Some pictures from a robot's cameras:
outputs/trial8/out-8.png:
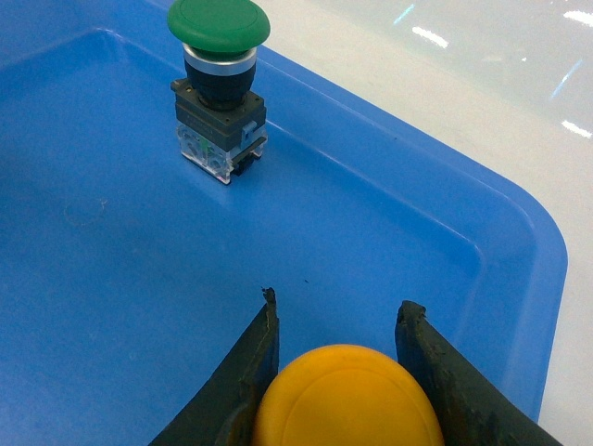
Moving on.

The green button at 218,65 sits 138 millimeters from the camera.
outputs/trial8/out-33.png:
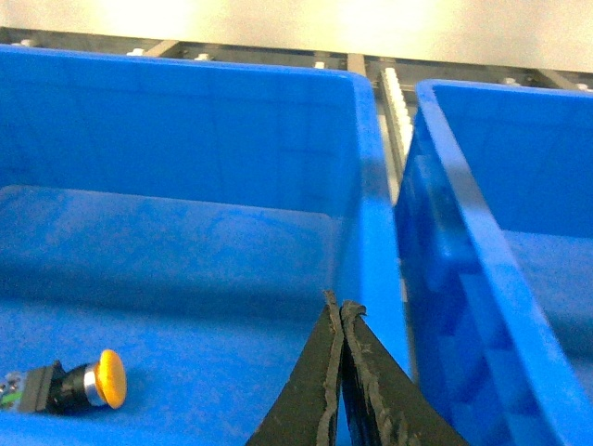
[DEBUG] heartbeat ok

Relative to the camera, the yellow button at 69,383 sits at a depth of 237 millimeters.
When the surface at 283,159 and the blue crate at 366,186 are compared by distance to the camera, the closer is the blue crate at 366,186.
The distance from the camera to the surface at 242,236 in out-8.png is 174 millimeters.
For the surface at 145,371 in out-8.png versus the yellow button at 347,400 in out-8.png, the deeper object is the surface at 145,371 in out-8.png.
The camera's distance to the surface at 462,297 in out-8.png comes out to 176 millimeters.
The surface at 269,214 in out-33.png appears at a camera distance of 418 millimeters.
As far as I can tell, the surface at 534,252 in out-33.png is 397 millimeters from the camera.
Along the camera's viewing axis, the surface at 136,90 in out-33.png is 346 millimeters out.
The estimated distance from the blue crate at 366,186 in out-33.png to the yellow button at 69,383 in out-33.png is 223 millimeters.
